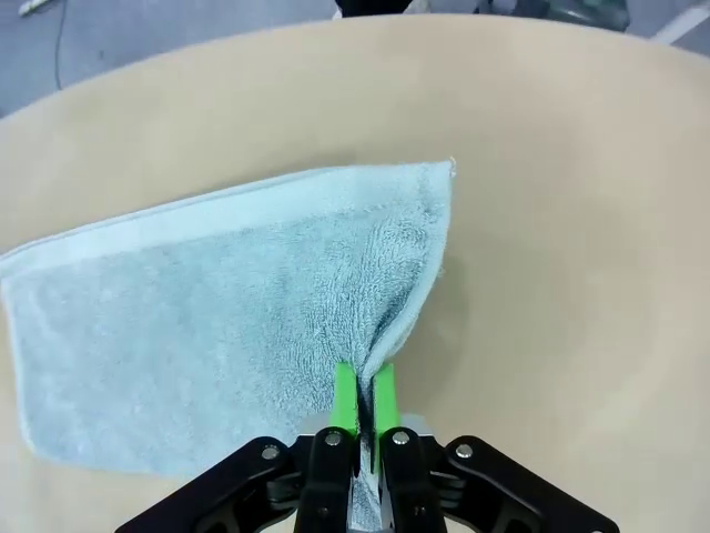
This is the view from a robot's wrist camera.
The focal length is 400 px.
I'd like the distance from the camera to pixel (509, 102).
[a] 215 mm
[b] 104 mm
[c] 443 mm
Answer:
a
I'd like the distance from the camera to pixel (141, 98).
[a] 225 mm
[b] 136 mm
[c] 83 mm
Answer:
a
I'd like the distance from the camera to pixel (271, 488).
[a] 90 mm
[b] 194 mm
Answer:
a
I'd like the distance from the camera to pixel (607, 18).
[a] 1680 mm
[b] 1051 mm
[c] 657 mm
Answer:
c
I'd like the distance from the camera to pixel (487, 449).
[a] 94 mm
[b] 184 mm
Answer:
a
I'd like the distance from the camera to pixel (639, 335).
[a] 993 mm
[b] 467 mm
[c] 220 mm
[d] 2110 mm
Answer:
c
